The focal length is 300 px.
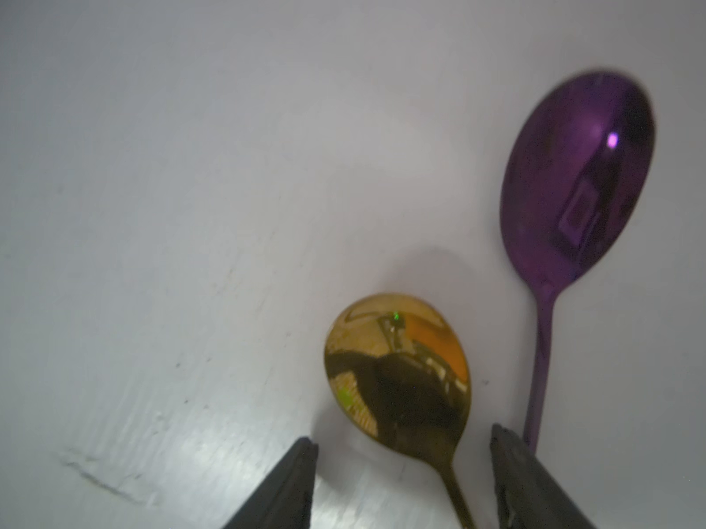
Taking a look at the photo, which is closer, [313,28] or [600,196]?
[600,196]

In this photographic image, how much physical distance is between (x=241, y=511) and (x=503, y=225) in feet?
0.319

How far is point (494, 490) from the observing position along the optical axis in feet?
0.311

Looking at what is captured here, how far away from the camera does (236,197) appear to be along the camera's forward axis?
0.360 feet

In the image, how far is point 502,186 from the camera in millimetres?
94

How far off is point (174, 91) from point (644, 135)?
0.152m

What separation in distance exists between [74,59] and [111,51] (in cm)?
1.4

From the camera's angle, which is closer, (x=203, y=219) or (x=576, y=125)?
(x=576, y=125)

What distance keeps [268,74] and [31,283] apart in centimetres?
11.0

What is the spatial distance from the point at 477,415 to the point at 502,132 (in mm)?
92

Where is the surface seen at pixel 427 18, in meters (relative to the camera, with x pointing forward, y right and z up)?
(0.105, 0.027, 0.081)

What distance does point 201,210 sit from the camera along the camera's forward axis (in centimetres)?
11.1

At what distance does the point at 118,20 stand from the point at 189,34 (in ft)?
0.086

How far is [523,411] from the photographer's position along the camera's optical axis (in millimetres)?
95

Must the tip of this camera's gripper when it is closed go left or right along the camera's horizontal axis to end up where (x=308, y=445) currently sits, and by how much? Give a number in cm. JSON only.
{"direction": "left", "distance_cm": 2.6}

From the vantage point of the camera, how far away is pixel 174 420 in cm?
10.8

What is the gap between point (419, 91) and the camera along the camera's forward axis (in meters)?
0.105

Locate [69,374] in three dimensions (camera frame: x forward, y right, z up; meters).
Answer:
(0.113, -0.100, -0.036)

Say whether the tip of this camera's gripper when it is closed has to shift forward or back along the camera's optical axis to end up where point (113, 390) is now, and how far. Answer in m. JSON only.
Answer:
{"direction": "forward", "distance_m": 0.019}

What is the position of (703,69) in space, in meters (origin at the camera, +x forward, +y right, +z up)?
(0.094, 0.120, 0.063)

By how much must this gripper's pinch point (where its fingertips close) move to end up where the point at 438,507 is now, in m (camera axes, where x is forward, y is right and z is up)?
(0.005, 0.016, -0.024)

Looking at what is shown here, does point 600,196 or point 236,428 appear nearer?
point 600,196

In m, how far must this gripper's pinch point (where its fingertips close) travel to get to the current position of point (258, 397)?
0.049

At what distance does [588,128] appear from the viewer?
3.12 inches

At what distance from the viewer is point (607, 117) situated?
78mm
